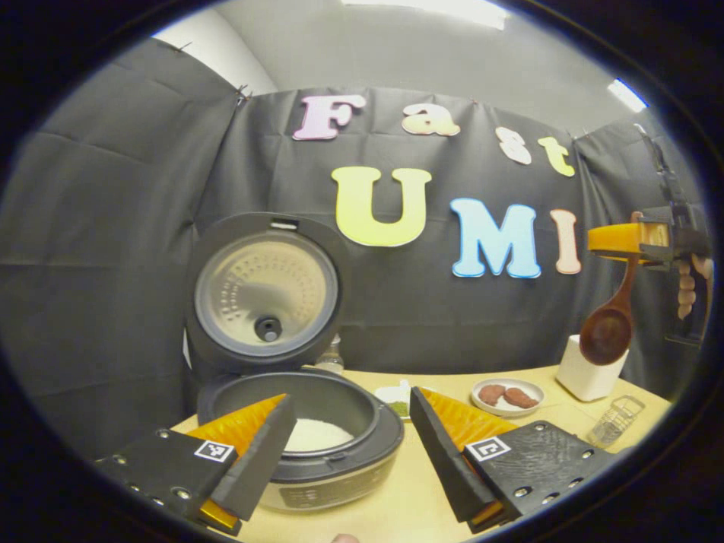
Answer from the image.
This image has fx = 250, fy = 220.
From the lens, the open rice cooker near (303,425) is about 356 millimeters away.
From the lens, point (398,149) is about 868 millimeters away.
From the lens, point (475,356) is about 799 millimeters away.
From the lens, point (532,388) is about 495 millimeters away.
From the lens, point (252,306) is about 345 millimeters away.
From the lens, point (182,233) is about 732 millimeters away.
